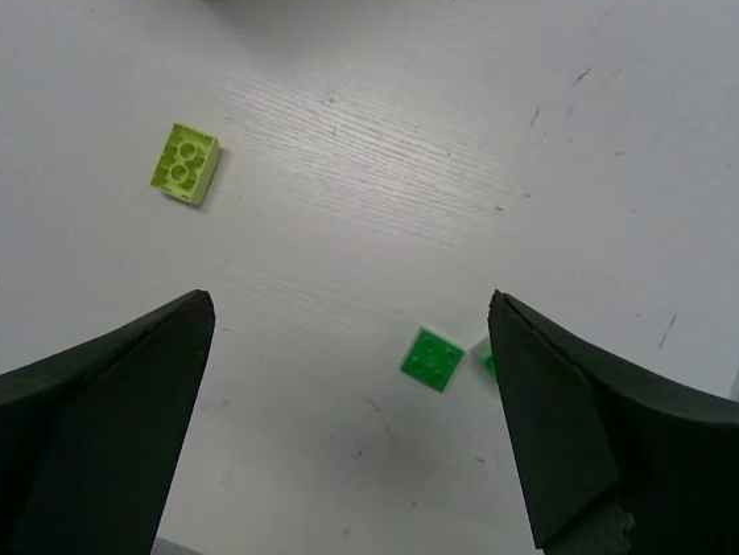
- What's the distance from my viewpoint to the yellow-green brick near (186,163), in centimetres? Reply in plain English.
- In this image, the depth of the yellow-green brick near (186,163) is roughly 34.8 cm.
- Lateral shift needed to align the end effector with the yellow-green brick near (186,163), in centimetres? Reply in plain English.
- For the fingers to line up with the yellow-green brick near (186,163), the hand should shift 12.0 cm left.
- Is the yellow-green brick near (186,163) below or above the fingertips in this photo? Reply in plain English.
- In the photo, the yellow-green brick near (186,163) is above the fingertips.
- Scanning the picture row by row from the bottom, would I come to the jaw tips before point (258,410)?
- No.
